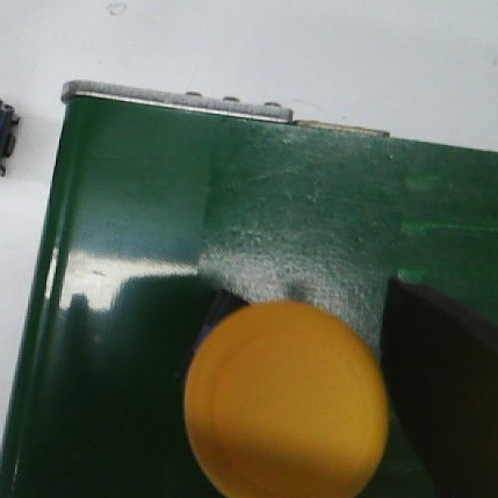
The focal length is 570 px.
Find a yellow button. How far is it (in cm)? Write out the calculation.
Position in the image: (287, 404)
Edges: (185, 399), (387, 399)
Apparent span = 387 - 185 = 202 px
Real span ~ 3.6 cm
Distance from the camera = focal length * real span / apparent span = 570 * 3.6 / 202 = 10.2 cm
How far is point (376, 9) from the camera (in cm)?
27.6
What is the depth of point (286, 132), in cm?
19.2
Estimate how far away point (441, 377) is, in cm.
8.7
